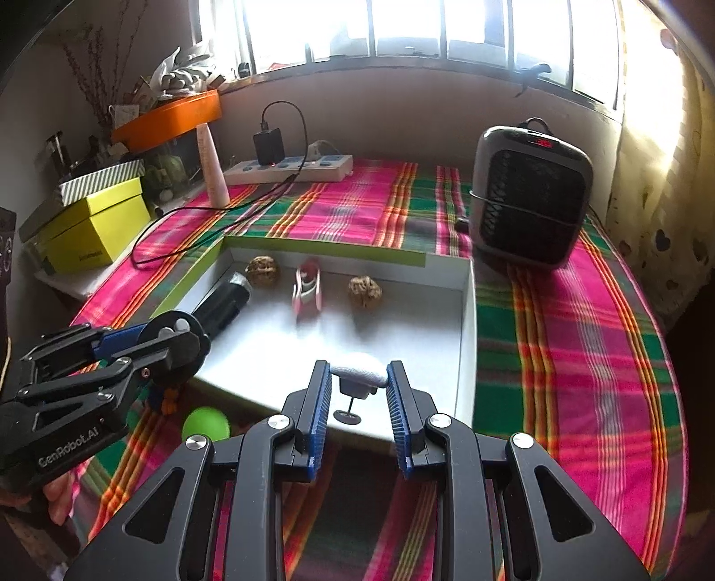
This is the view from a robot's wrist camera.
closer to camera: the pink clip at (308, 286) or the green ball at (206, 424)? the green ball
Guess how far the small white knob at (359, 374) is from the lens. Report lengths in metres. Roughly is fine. 0.11 metres
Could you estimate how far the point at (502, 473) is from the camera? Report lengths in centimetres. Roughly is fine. 6 centimetres
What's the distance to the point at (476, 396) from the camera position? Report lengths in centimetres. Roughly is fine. 16 centimetres
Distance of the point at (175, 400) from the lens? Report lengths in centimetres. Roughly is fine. 16 centimetres
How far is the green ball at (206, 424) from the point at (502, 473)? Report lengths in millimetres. 147 millimetres
